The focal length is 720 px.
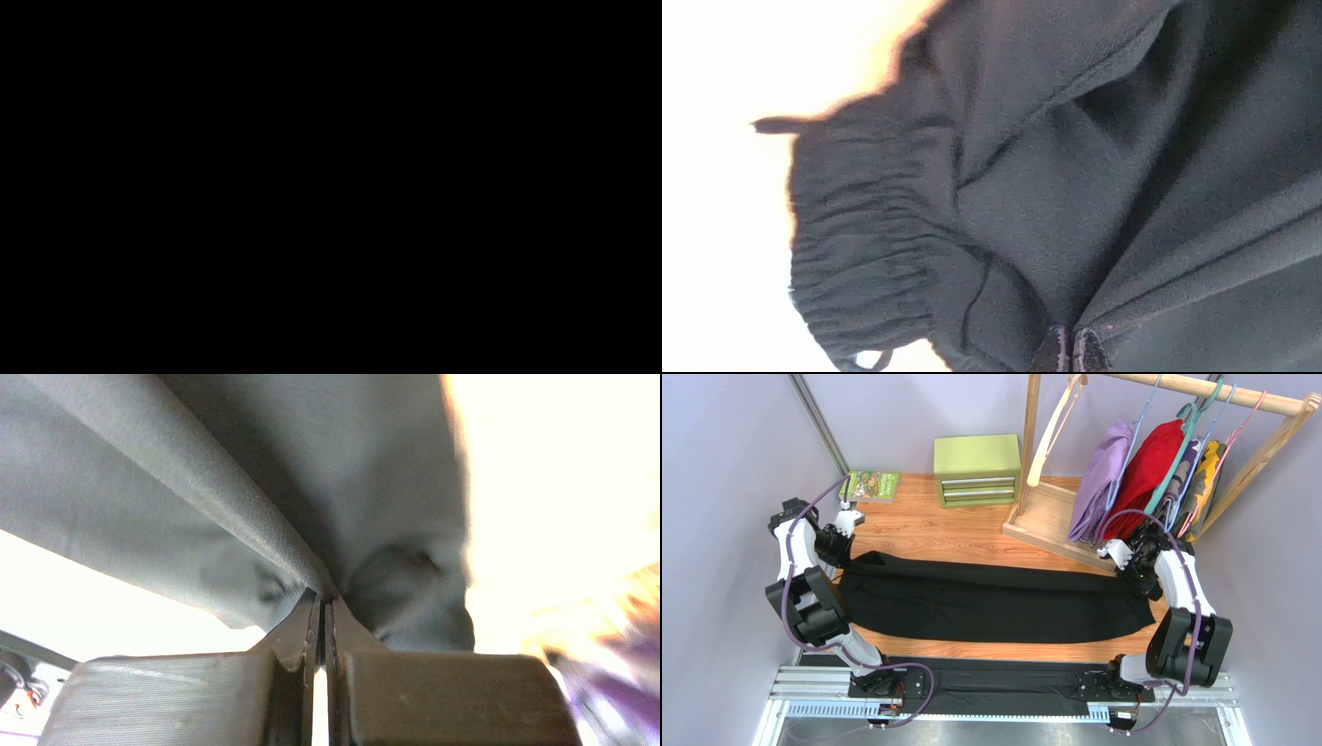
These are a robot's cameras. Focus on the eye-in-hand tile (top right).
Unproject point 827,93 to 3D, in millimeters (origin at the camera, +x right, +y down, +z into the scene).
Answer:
(-54, -30, 251)

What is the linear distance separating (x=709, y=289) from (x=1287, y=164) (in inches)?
8.33

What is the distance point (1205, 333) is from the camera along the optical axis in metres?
0.240

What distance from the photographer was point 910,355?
0.282 m

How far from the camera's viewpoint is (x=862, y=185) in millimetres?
240

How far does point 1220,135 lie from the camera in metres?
0.207

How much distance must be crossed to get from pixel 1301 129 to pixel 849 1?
14.5 centimetres

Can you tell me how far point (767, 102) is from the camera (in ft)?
0.832

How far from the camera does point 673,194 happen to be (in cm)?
26.8

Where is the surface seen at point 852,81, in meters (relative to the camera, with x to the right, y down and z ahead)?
(-0.045, -0.034, 0.249)

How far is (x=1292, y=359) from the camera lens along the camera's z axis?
0.793 ft

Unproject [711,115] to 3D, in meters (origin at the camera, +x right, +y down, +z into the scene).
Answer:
(-0.093, -0.023, 0.257)

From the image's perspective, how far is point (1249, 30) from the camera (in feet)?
0.670

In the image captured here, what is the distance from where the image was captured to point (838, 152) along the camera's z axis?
9.59 inches

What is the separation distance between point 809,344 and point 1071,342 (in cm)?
17.4
